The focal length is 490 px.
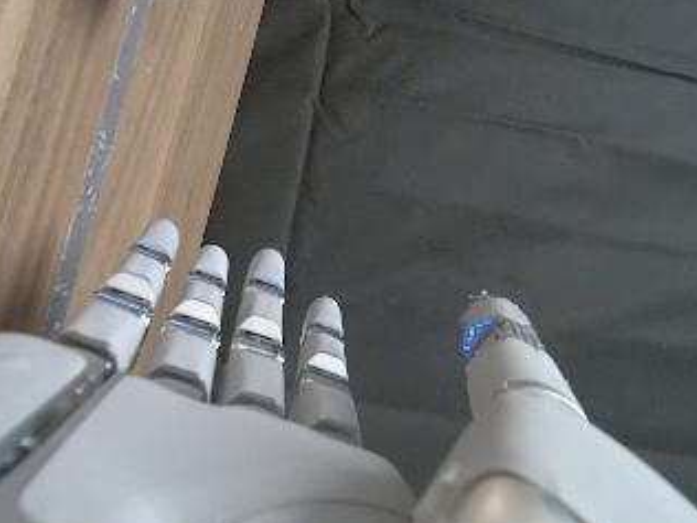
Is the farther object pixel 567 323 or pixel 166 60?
pixel 567 323

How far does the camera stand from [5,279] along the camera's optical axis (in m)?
0.17

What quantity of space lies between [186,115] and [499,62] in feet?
1.15

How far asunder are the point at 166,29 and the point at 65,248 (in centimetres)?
13.4

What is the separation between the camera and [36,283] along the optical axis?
0.19 metres

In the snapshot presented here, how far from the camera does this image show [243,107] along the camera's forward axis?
0.50 metres

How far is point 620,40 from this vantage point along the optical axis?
0.56 metres

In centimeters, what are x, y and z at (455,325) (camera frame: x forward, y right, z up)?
(51.6, 10.8, -6.3)

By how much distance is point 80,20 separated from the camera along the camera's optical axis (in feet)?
0.61

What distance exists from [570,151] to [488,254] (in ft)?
0.44

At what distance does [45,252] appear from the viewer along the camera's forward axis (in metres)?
0.19

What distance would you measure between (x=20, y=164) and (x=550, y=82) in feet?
1.71

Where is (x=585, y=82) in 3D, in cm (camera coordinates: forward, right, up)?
(55.5, 24.5, 17.1)

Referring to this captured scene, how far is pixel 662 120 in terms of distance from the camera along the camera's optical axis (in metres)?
0.56

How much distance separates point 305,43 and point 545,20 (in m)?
0.25

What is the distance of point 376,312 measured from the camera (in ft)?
1.66

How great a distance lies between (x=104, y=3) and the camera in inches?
7.98

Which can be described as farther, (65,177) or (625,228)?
(625,228)

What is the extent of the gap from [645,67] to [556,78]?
9.7cm

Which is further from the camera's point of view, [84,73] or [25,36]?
[84,73]

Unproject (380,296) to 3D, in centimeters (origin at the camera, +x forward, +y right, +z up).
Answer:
(50.7, 3.0, -3.5)

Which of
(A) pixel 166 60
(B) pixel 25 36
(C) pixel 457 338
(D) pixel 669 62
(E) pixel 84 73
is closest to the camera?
(B) pixel 25 36

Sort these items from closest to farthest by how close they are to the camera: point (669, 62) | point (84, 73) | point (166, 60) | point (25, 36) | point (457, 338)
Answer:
point (25, 36), point (84, 73), point (166, 60), point (457, 338), point (669, 62)
